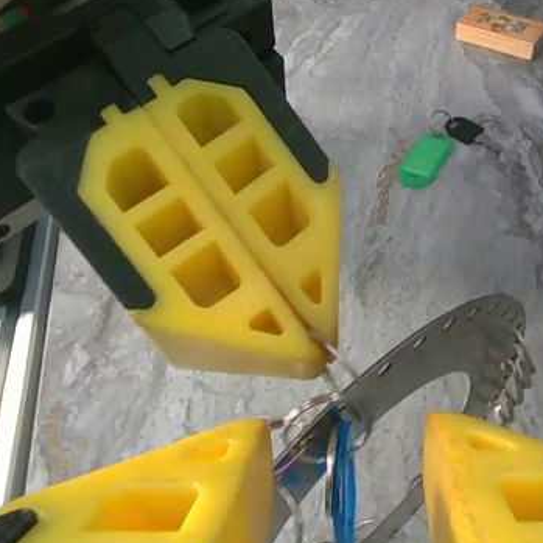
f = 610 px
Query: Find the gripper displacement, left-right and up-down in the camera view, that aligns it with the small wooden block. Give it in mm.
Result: Needs 116 millimeters right and 6 millimeters up to point at the small wooden block.
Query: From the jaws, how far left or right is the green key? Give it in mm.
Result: 52 millimeters right, approximately.
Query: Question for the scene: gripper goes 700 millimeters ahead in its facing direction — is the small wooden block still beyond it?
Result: nope
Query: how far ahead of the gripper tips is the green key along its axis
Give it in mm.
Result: The green key: 282 millimeters.
